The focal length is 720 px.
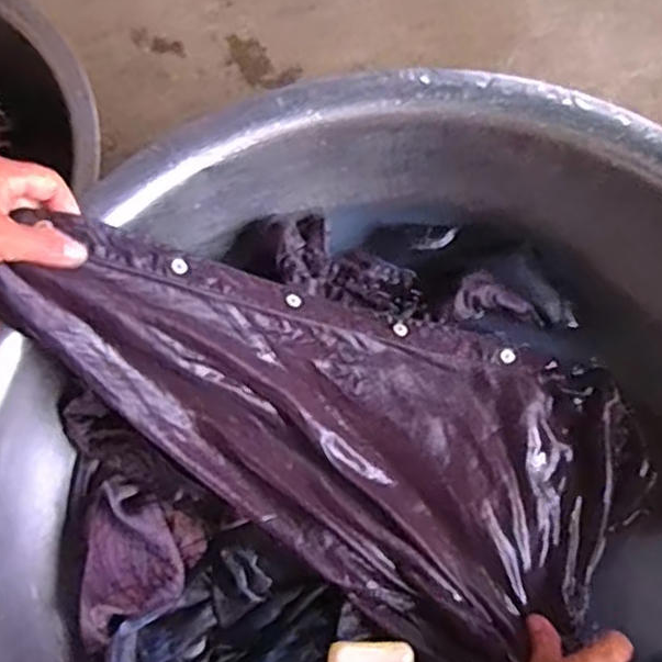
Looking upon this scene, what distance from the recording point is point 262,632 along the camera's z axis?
54.2cm

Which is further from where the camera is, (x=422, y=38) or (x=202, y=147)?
(x=422, y=38)

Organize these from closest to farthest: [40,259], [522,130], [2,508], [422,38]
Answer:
[40,259]
[2,508]
[522,130]
[422,38]

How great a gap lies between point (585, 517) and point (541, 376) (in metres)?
0.117

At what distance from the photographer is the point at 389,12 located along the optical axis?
789mm

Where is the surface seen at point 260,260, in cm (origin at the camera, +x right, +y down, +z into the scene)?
(-6.2, -5.9, 63.0)

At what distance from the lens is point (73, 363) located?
1.601 ft

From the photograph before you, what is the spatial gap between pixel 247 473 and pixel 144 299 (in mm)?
150

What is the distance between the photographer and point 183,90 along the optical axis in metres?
0.772

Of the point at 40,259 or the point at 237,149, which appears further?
the point at 237,149

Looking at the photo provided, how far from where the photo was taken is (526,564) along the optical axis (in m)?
0.557

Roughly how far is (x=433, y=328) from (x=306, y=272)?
112 millimetres

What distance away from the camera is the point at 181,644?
536 mm

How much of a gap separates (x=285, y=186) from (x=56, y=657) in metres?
0.406

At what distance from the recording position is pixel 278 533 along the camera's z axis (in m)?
0.537

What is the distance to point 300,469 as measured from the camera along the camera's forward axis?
1.768 feet

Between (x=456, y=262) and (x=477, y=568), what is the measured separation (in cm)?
25.1

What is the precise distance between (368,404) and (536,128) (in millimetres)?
243

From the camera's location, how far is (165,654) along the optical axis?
0.532 m

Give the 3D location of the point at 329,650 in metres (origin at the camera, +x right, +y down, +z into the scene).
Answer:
(-0.001, 0.235, 0.516)

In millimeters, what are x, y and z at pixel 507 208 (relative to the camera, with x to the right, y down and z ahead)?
(146, -100, 613)

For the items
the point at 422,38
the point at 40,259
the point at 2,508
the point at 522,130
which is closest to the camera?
the point at 40,259

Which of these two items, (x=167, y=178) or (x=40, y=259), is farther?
(x=167, y=178)
